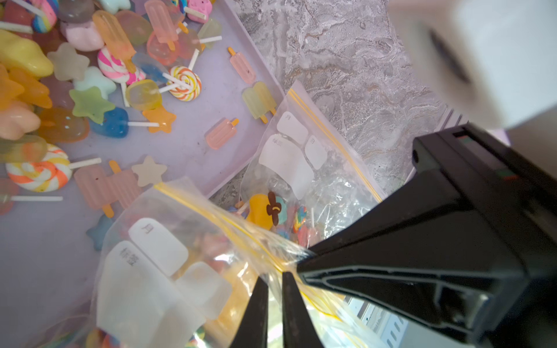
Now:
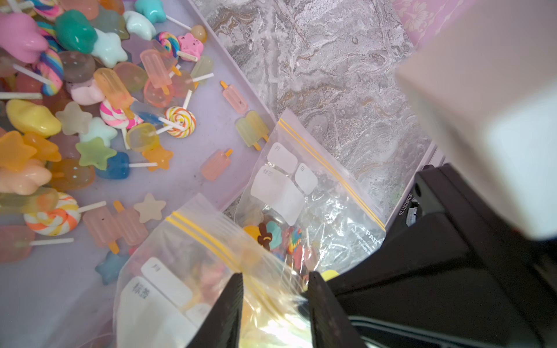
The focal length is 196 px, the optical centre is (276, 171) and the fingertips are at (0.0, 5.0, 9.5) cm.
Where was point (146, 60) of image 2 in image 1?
[151, 10]
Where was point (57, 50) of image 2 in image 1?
out of view
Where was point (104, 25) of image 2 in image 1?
out of view
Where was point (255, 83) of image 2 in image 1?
[263, 55]
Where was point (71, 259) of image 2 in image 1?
[59, 220]
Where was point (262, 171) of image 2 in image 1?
[272, 140]
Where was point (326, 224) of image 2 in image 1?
[331, 205]
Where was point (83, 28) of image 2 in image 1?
out of view
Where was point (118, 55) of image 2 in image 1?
[120, 2]
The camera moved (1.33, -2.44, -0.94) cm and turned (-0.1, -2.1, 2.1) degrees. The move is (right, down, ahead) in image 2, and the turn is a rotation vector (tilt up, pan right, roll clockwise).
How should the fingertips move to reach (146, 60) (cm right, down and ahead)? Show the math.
In image 1: (151, 10)
Lens distortion: small
Corrected for the turn = (151, 10) rotated by (0.1, 2.1, -2.1) degrees = (155, 18)
Shift in y = 18 - 60 = -42 px
Pixels from centre = 18 - 171 = -153 px
Depth = (focal length × move down - pixels from centre × move ahead) / shift = (196 × (-2.44) - (-153) × (-0.94)) / (-42) = (-478.24 - 143.82) / (-42) = -622.06 / (-42) = 14.8 cm
Right of the camera ≈ -9.8 cm
Down from the camera ≈ -7.9 cm
Offset = (right, down, depth) - fingertips = (-9.8, -7.9, 14.8) - (0.0, 5.0, 9.5) = (-9.8, -12.9, 5.3) cm
Is that point where the fingertips would close? no
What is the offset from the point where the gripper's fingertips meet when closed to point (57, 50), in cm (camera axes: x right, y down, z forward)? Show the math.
In image 1: out of view, so can't triangulate
Depth ≈ 12.9 cm
Right of the camera ≈ -14.5 cm
Down from the camera ≈ -7.5 cm
Offset = (right, down, depth) - fingertips = (-14.5, -7.5, 12.9) - (0.0, 5.0, 9.5) = (-14.5, -12.5, 3.4) cm
Is that point where the fingertips would close? no
